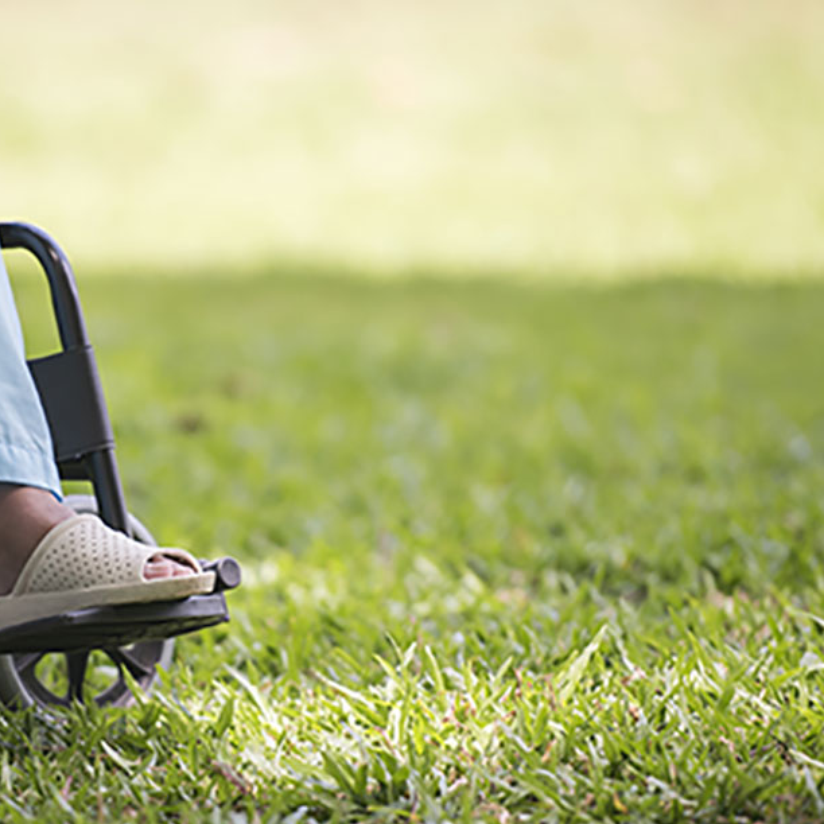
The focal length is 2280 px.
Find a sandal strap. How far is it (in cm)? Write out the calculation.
Location: (89, 558)
Edge pixels: (24, 566), (190, 554)
Span in pixels = sqrt((190 - 24)^2 + (566 - 554)^2) = 166 px
Physical span: about 13.6 cm
Distance = focal length * physical span / span in pixels = 2280 * 13.6 / 166 = 186.8 cm
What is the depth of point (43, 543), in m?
1.877
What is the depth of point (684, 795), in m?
1.815
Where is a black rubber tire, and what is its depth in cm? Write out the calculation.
Location: (81, 665)
Edge pixels: (12, 707), (154, 541)
Span in pixels = sqrt((154 - 12)^2 + (707 - 541)^2) = 218 px
Physical span: about 20.5 cm
Distance = focal length * physical span / span in pixels = 2280 * 20.5 / 218 = 214.4 cm
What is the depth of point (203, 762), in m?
1.922
